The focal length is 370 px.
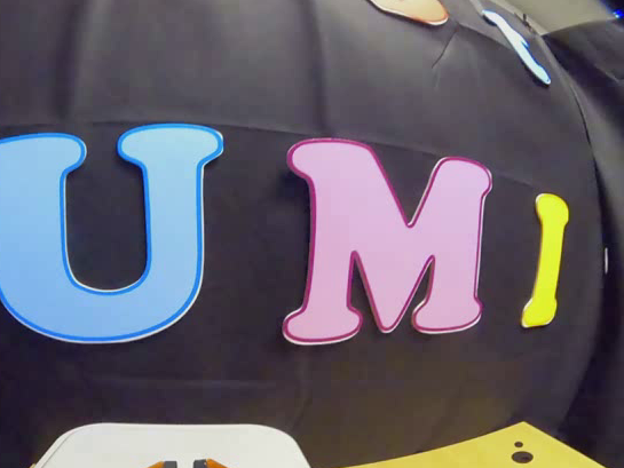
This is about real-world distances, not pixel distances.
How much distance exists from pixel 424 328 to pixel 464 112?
1.367ft

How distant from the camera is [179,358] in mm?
446

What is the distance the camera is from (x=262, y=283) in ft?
1.56

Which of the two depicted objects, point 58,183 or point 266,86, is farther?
point 266,86

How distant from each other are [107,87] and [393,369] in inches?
24.98

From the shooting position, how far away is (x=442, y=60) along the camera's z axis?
0.57 metres

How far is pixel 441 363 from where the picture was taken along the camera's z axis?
1.957 ft

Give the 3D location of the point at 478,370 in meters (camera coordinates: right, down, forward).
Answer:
(0.354, 0.274, 0.636)

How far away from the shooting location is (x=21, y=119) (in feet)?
1.15

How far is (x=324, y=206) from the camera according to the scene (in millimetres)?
494

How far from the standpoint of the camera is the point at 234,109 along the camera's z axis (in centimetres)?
45.0

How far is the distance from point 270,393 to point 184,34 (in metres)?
0.60

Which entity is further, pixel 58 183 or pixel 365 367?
pixel 365 367

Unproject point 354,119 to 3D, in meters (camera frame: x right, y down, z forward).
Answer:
(0.071, -0.185, 0.507)

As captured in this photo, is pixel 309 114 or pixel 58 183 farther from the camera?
pixel 309 114

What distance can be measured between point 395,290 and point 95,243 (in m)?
0.43

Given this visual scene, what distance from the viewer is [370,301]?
53.0cm
